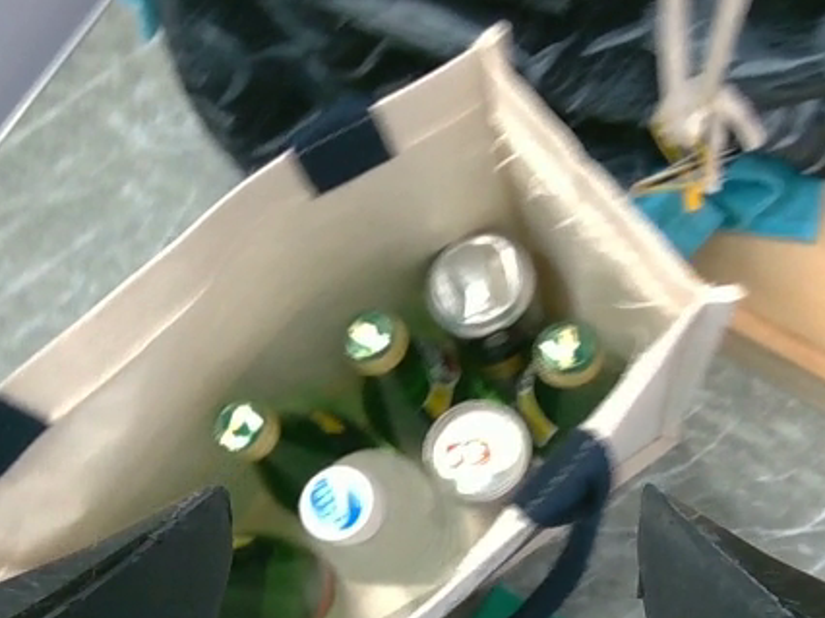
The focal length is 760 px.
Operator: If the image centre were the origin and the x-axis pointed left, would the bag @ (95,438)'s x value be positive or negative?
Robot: positive
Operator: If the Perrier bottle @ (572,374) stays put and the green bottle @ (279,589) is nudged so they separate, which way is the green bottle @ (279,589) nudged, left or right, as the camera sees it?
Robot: left
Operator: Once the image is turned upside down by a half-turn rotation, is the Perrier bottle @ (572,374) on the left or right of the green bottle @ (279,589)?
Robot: left
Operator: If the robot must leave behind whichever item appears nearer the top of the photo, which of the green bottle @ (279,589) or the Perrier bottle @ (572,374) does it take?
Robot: the green bottle
